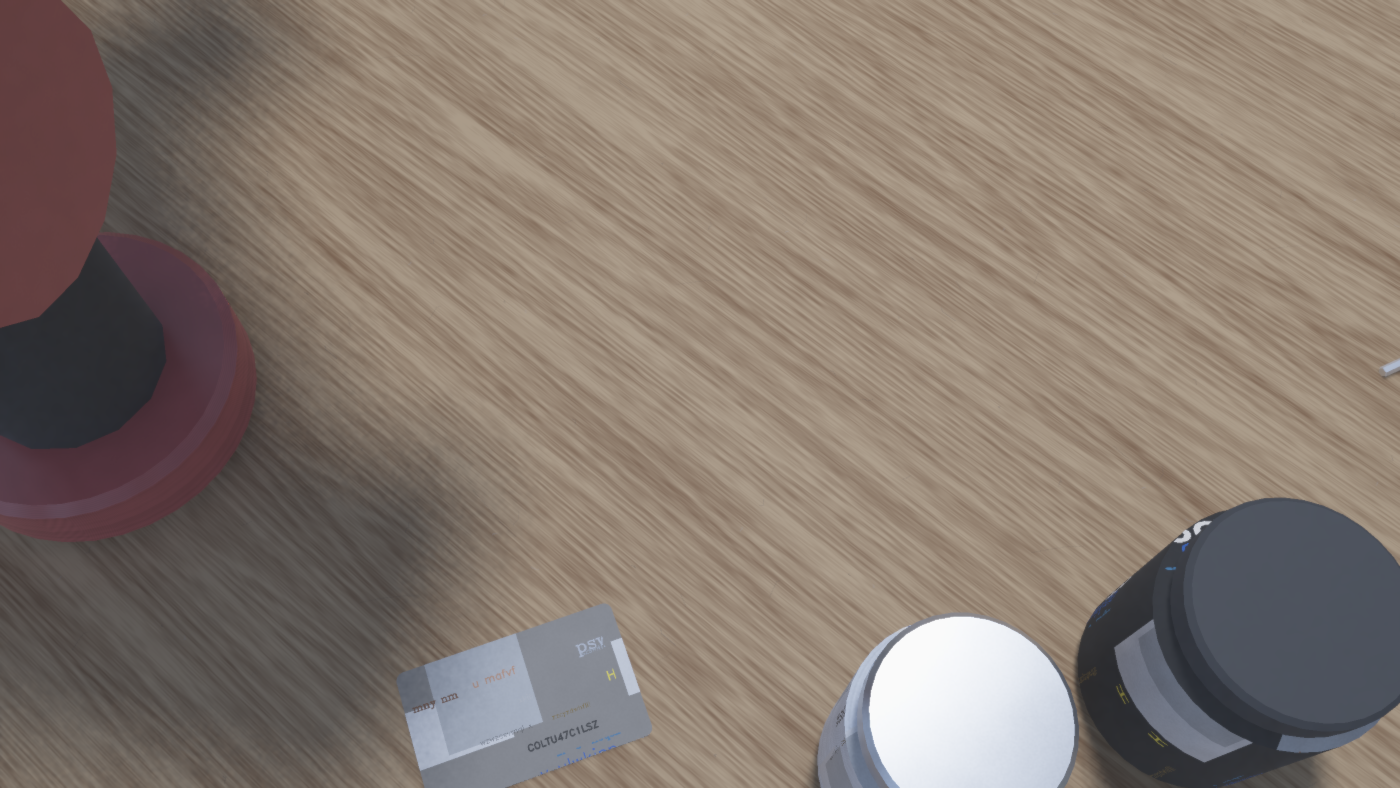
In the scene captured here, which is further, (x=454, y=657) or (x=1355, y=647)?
(x=454, y=657)

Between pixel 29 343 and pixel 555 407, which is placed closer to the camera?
pixel 29 343

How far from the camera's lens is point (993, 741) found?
38.0cm

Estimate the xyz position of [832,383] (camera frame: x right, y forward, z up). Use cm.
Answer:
(5.7, 54.0, 0.4)

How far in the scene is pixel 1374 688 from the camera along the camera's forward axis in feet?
1.257

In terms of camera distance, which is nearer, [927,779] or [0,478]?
[927,779]

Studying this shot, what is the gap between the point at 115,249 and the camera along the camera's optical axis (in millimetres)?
516

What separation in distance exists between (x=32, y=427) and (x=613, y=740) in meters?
0.242

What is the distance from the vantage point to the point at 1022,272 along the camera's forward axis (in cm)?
56.7

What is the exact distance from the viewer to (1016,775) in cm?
37.6

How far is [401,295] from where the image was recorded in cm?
55.1

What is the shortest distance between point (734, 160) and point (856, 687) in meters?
0.276

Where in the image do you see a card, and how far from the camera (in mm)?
(524, 703), 477 mm

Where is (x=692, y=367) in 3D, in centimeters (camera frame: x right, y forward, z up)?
(-0.3, 54.1, 1.1)

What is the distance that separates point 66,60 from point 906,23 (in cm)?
39.6

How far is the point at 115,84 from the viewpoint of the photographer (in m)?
0.594

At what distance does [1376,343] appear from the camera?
557mm

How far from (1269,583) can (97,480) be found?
1.357 ft
